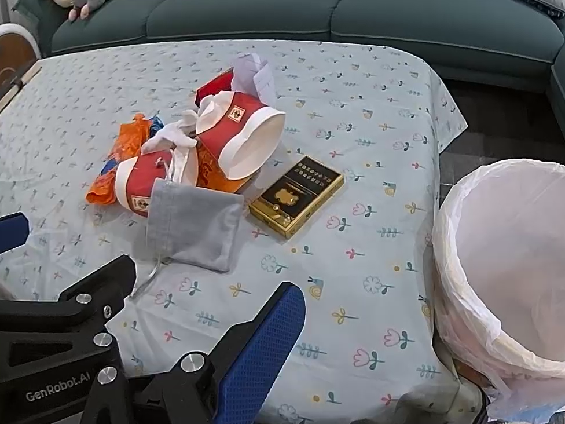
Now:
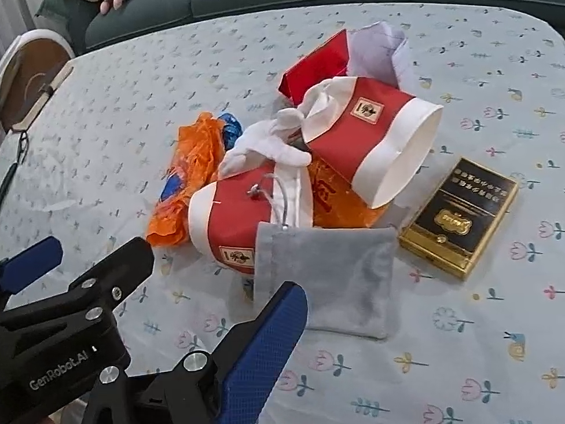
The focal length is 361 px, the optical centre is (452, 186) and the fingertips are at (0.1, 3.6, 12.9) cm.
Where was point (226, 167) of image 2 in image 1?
[144, 146]
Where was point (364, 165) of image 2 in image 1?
[226, 148]
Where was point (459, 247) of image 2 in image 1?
[286, 213]
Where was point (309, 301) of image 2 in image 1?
[181, 238]
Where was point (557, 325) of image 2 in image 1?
[351, 277]
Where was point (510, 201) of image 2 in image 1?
[334, 187]
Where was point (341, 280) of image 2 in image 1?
[204, 227]
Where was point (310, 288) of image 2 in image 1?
[183, 229]
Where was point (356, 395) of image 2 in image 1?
[201, 309]
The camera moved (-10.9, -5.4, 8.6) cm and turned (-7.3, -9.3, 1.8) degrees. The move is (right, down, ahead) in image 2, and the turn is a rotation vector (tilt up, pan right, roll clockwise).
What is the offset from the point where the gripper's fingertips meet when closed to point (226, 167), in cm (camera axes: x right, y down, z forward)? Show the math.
Match in image 1: (144, 146)
Lens distortion: too large to triangulate
Estimated depth ≈ 22.5 cm
Right of the camera ≈ -16.5 cm
Down from the camera ≈ -1.4 cm
From the fingertips = (right, down, depth) - fingertips = (-16.5, -1.4, 22.5) - (0.1, 3.6, 12.9) = (-16.6, -5.0, 9.6) cm
Between the fingers? no
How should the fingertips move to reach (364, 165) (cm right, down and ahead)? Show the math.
Match in image 1: (226, 148)
Lens distortion: too large to triangulate
Estimated depth ≈ 22.5 cm
Right of the camera = (x - centre x) * depth / focal length = (364 - 452) * 22.5 / 361 = -5.5 cm
Down from the camera = (y - centre y) * depth / focal length = (165 - 186) * 22.5 / 361 = -1.3 cm
From the fingertips = (right, down, depth) - fingertips = (-5.5, -1.3, 22.5) - (0.1, 3.6, 12.9) = (-5.6, -4.9, 9.6) cm
Between the fingers? no
